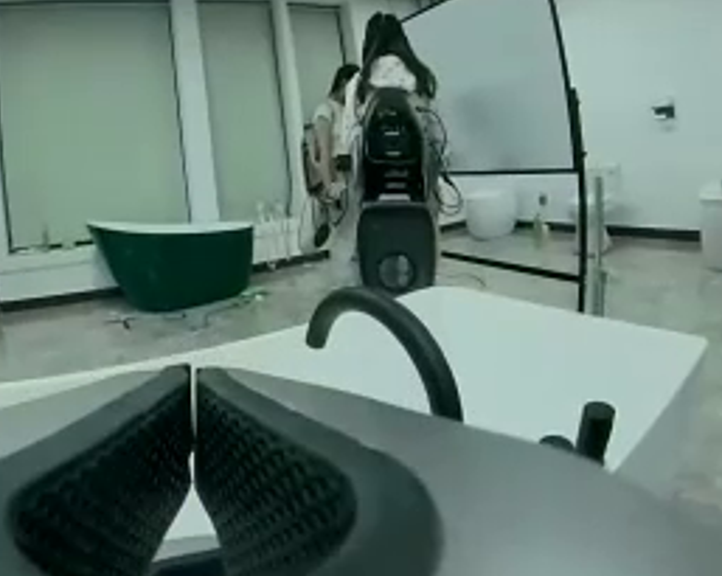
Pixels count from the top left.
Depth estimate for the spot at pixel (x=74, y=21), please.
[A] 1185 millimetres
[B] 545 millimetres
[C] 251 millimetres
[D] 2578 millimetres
D

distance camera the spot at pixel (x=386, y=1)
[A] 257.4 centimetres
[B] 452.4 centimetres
B

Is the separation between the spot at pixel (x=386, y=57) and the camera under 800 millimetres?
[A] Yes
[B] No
B

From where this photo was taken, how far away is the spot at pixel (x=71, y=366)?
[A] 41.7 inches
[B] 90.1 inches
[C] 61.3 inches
B

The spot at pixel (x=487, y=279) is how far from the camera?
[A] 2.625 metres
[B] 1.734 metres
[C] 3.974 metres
C

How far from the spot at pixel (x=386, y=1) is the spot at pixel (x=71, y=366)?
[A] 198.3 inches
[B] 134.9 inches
A

